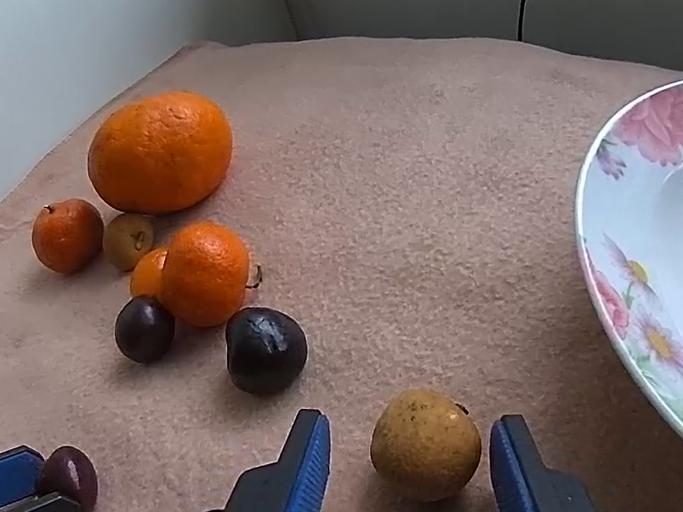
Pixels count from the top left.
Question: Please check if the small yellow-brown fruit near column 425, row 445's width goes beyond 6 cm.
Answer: No.

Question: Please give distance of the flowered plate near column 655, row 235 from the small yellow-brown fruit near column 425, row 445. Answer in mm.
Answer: 94

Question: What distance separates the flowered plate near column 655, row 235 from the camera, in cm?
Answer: 14.7

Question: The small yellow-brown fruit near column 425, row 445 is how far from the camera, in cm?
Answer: 11.5

